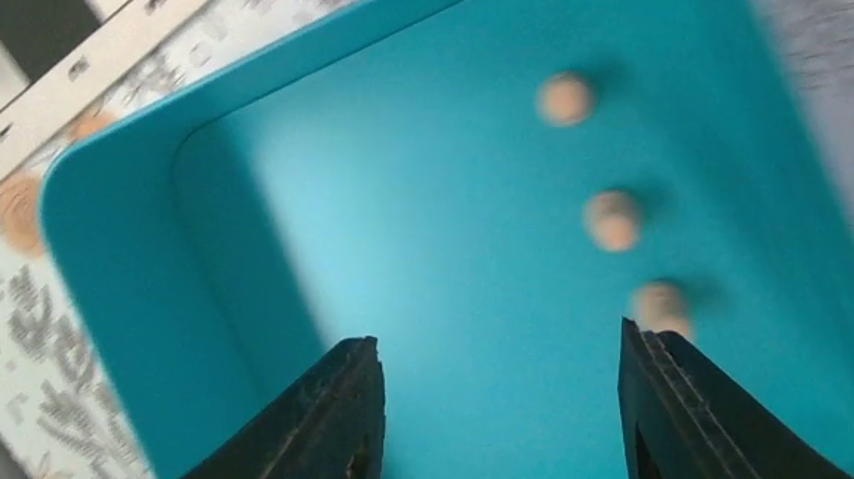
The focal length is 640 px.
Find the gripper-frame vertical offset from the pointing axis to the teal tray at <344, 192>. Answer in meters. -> In the gripper's own frame, the vertical correction needed to align with the teal tray at <344, 192> is 0.032 metres down.
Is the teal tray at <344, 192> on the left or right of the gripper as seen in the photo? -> The answer is left.
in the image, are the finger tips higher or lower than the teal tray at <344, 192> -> In the image, the finger tips appear lower than the teal tray at <344, 192>.
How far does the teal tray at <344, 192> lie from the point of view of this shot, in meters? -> The camera is 0.209 metres from the teal tray at <344, 192>.
